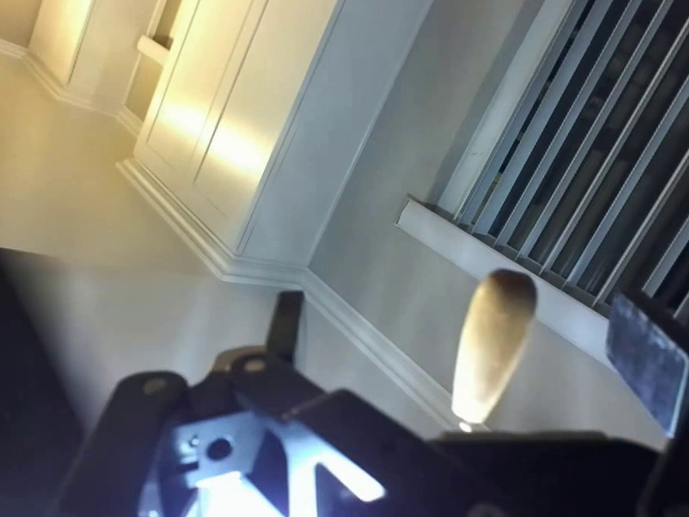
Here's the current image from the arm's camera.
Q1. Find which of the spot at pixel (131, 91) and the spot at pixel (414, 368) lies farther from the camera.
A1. The spot at pixel (131, 91), by depth.

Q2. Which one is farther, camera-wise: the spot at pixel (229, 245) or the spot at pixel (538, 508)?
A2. It would be the spot at pixel (229, 245).

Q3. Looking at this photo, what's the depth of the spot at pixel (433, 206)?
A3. Close to 1.8 m.

